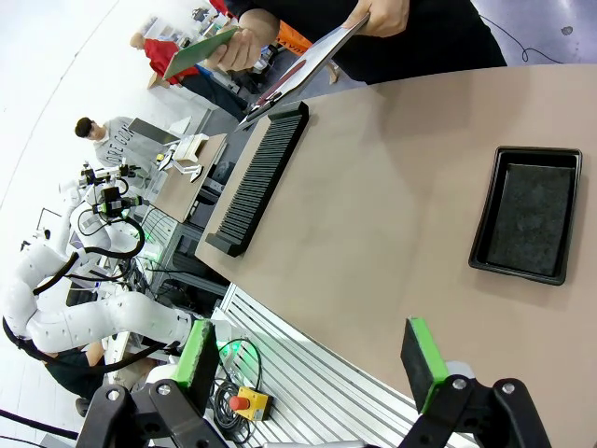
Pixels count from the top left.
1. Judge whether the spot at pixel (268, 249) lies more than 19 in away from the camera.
yes
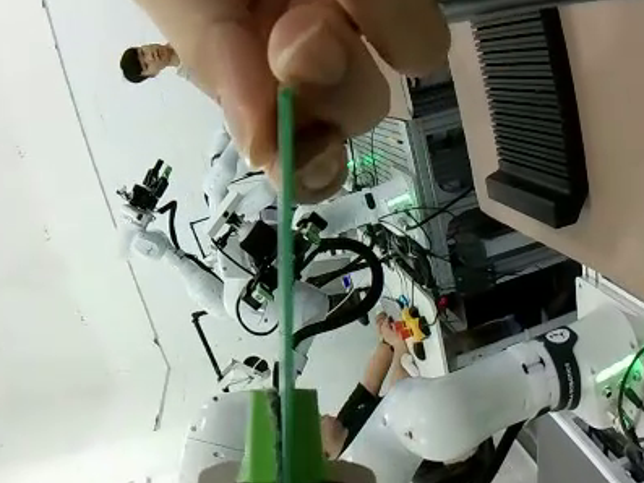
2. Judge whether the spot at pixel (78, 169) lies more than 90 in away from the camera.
yes
